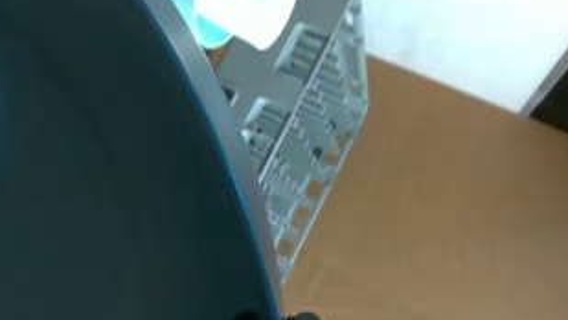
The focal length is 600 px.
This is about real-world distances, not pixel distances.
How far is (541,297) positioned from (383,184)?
34.1 centimetres

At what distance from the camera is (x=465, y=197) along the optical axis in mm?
1138

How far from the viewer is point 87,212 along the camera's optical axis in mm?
134

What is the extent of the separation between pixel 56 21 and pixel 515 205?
112.2 centimetres

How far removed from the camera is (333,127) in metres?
1.057

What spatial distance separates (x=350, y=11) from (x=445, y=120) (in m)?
0.515

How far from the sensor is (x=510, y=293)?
1093 mm

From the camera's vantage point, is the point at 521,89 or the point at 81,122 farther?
the point at 521,89

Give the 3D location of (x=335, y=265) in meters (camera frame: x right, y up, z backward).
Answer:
(0.095, -0.197, -1.132)

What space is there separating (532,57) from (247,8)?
637mm

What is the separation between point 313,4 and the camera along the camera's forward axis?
66.8 cm

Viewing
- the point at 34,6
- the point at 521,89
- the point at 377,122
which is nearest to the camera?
the point at 34,6

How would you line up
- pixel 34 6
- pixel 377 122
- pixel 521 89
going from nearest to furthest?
pixel 34 6 → pixel 521 89 → pixel 377 122

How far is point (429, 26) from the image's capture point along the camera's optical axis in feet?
3.229

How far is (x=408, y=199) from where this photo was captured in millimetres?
1146

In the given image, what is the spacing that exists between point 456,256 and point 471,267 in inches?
1.26

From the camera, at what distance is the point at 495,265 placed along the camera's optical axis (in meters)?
1.106

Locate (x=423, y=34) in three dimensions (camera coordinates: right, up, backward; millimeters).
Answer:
(237, 215, -1014)

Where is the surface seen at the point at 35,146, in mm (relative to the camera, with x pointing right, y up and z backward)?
(-57, 3, -135)

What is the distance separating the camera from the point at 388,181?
3.796 feet

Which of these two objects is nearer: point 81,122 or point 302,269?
point 81,122

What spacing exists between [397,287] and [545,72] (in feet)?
1.496
